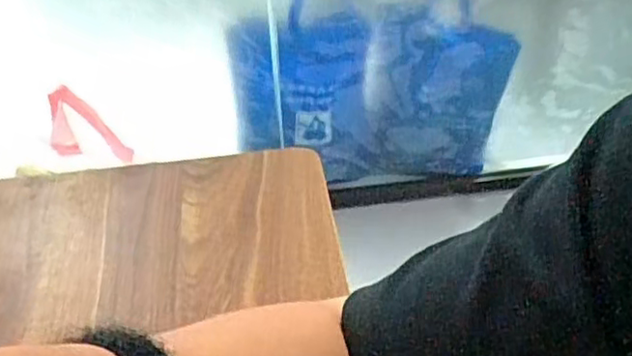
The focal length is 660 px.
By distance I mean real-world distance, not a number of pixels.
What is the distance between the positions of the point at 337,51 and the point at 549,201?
1020 mm

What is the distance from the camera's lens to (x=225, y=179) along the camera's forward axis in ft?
1.87

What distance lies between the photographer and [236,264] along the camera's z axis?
1.655 ft

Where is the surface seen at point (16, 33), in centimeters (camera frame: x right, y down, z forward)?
(-60.9, -29.6, 138.0)

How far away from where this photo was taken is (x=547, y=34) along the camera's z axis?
1.32m

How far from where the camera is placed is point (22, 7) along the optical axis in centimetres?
132.9

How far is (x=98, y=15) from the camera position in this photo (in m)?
1.30

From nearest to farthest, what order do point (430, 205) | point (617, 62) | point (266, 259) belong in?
point (266, 259) < point (617, 62) < point (430, 205)

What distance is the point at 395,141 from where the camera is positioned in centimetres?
147.7

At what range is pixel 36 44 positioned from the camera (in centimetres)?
140.0

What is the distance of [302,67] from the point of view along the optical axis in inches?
51.25

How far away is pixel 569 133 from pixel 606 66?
0.19 metres

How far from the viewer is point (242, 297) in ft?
1.59

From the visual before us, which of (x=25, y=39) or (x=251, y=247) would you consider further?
(x=25, y=39)

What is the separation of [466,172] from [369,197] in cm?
24.4

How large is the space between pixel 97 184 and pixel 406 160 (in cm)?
103.1

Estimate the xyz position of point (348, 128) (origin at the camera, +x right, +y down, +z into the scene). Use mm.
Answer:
(71, -108, 1419)

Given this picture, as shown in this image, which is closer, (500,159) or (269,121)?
(269,121)

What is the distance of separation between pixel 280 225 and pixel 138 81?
3.313 feet

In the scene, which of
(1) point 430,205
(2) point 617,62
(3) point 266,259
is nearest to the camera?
(3) point 266,259

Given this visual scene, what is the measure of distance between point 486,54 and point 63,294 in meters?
1.08

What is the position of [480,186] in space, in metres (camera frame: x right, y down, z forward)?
(0.405, 0.020, 1.590)
